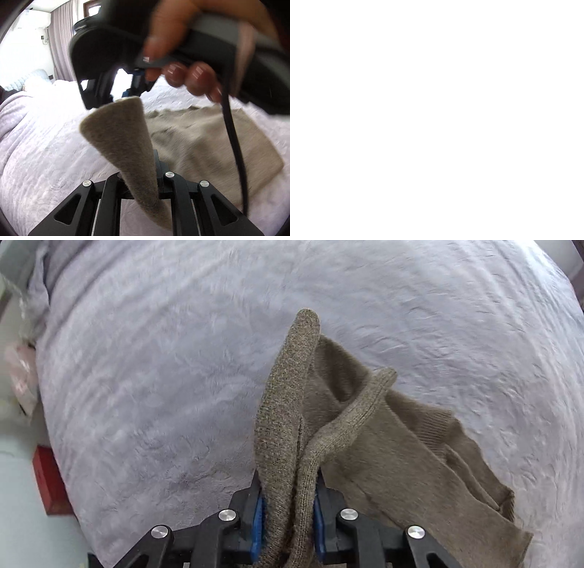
Point [92, 168] or point [57, 104], which one's closer?
Point [92, 168].
depth of the brown knitted sweater seen at [208, 145]
About 0.204 meters.
From this vantage point, how far off is point [168, 90]?
About 0.444 meters.
Of point [206, 143] and point [151, 124], which sits deeper in the scene?
Point [151, 124].
Report the depth difference of point [103, 162] with respect to point [220, 181].
About 0.079 meters.
